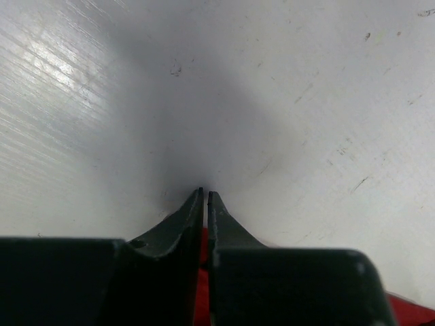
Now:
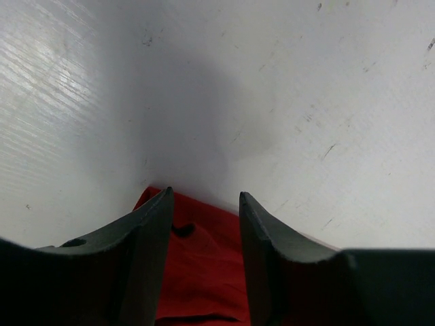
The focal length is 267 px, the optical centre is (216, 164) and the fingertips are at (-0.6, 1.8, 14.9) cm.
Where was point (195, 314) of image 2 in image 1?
out of view
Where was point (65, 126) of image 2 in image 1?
[82, 157]
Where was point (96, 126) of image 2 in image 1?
[115, 157]
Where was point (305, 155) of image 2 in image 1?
[334, 188]
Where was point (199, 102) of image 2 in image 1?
[227, 134]
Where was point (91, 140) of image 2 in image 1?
[109, 172]
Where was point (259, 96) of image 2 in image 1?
[291, 128]
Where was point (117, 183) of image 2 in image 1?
[133, 213]
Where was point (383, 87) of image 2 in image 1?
[426, 121]
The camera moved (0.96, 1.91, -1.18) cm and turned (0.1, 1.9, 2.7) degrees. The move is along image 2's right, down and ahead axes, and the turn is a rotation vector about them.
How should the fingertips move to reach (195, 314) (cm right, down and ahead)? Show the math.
Match in image 1: out of view, so can't triangulate
Depth ≈ 23.6 cm
Right of the camera = (x - centre x) · depth / focal length = (195 - 216) · 23.6 / 267 = -1.9 cm
Down from the camera = (y - centre y) · depth / focal length = (314 - 164) · 23.6 / 267 = 13.3 cm
From the fingertips = (right, down, depth) - fingertips = (-1.9, 13.3, 23.6) - (-0.6, 1.8, 14.9) = (-1.3, 11.5, 8.7) cm
Between the fingers? no
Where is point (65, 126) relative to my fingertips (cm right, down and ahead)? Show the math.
Match in image 1: (82, 157)
Lens distortion: small
With the camera's turn undone = (82, 157) rotated by (-0.1, -1.9, -2.7) degrees = (71, 164)
Parallax in y = 164 - 126 = 38 px
Pixels from centre = 164 - 164 = 0 px
Depth = (focal length · move down - pixels from centre · move ahead) / parallax = (267 · 1.91 - 0 · (-1.18)) / 38 = (509.97 - 0) / 38 = 509.97 / 38 = 13.4 cm
Right of the camera = (x - centre x) · depth / focal length = (65 - 216) · 13.4 / 267 = -7.6 cm
Down from the camera = (y - centre y) · depth / focal length = (126 - 164) · 13.4 / 267 = -1.9 cm
From the fingertips = (right, down, depth) - fingertips = (-7.6, -1.9, 13.4) - (-0.6, 1.8, 14.9) = (-7.0, -3.7, -1.5) cm
Between the fingers? no
